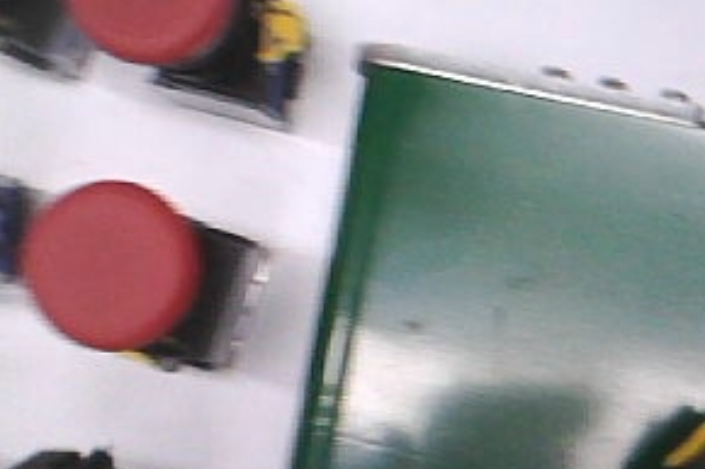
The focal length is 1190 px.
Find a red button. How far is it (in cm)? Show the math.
Location: (110, 256)
Endpoints: (53, 205), (173, 325)
Span in the image = sqrt((173 - 53)**2 + (325 - 205)**2) = 170 px
Actual span ~ 3.7 cm
Depth = focal length * actual span / span in the image = 1190 * 3.7 / 170 = 25.9 cm
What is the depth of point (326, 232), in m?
0.337
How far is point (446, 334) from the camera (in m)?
0.262
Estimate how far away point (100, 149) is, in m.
0.340
